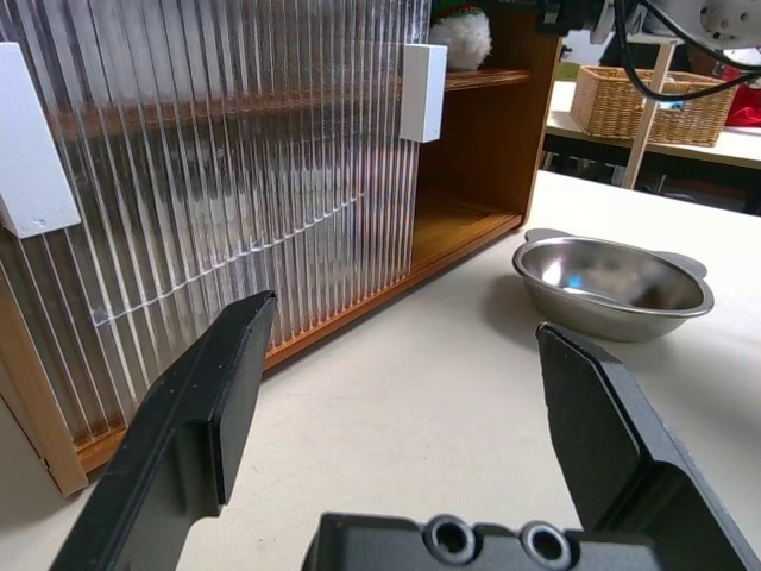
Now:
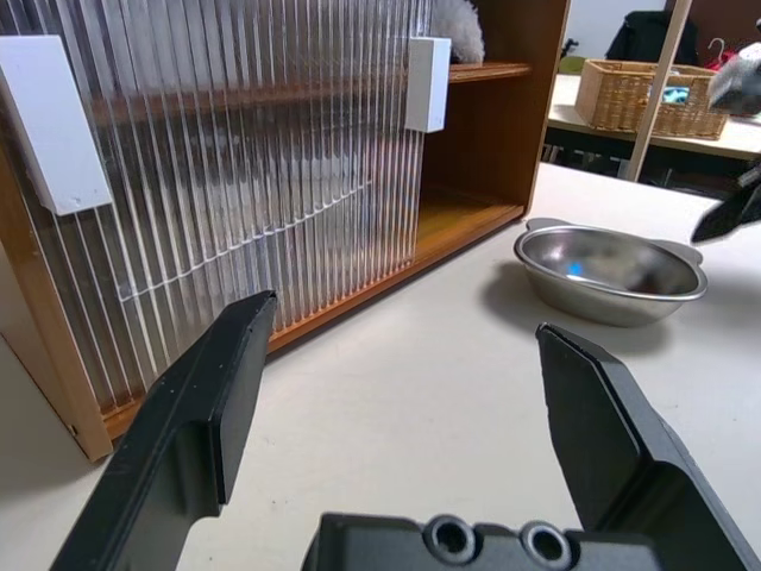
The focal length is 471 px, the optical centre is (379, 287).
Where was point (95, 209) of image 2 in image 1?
[65, 230]
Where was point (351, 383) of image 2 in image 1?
[343, 406]
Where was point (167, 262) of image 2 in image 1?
[146, 283]
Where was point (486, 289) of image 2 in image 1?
[484, 303]
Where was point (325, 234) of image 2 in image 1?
[316, 249]
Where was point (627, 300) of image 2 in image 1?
[629, 315]
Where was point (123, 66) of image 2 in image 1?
[94, 75]
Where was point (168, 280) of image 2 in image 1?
[147, 301]
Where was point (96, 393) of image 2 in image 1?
[68, 422]
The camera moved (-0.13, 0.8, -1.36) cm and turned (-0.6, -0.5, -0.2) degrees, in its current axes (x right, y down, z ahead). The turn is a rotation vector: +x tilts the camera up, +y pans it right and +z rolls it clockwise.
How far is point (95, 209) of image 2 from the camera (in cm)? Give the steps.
Same point in image 1: (65, 230)
Lens distortion: small
Corrected for the turn = (65, 230) rotated by (0.6, 0.5, 0.2) degrees = (71, 224)
Parallax in x = 71 − 95 = -24 px
Pixels from centre = 71 − 379 = -308 px
Depth = (focal length × move right − pixels from centre × move ahead) ÷ parallax = (471 × (-0.13) − (-308) × (-1.36)) ÷ (-24) = (-61.23 − 418.88) ÷ (-24) = -480.11 ÷ (-24) = 20.0 cm
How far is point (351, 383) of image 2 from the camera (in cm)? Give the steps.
Same point in image 1: (343, 406)
Lens distortion: small
Corrected for the turn = (343, 406) rotated by (0.6, 0.5, 0.2) degrees = (347, 401)
Parallax in y = 401 − 383 = 18 px
Pixels from centre = 401 − 287 = 114 px
Depth = (focal length × move down − pixels from centre × move ahead) ÷ parallax = (471 × 0.8 − 114 × (-1.36)) ÷ 18 = (376.8 − (-155.04)) ÷ 18 = 531.84 ÷ 18 = 29.5 cm
